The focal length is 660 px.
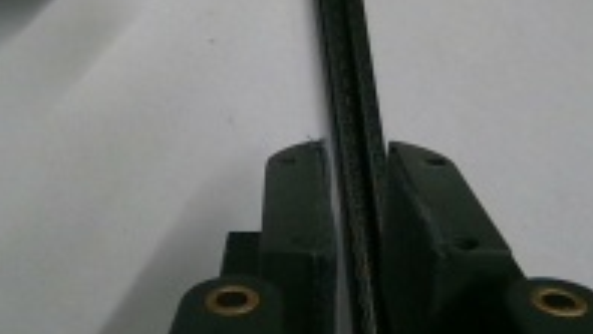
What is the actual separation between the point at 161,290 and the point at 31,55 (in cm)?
5.8

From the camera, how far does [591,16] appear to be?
7.24 inches

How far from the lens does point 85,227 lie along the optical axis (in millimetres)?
120

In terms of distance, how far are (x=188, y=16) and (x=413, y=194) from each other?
8.4 centimetres

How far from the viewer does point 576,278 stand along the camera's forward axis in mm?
139

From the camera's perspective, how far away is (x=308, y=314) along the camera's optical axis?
74 millimetres

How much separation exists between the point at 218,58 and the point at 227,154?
25 millimetres

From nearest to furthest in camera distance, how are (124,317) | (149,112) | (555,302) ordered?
(555,302) < (124,317) < (149,112)

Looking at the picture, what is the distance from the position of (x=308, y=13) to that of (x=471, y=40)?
4.3 centimetres

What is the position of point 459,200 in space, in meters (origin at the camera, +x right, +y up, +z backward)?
(0.021, -0.004, -0.084)

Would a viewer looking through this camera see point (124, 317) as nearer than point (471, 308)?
No

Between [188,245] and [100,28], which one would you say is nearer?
[188,245]

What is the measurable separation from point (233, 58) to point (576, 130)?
0.086 metres

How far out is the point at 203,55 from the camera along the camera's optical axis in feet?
0.478

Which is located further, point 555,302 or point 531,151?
point 531,151

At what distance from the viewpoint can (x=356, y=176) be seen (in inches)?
5.00

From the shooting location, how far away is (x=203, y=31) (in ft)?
0.490

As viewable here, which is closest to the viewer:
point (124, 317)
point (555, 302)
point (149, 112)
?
point (555, 302)

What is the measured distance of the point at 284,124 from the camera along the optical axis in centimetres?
14.1

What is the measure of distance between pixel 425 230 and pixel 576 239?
80mm

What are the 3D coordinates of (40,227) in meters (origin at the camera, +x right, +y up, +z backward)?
(-0.046, -0.011, -0.118)

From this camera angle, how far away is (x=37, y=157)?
0.125 m

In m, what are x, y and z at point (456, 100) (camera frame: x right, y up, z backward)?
(0.038, 0.016, -0.156)
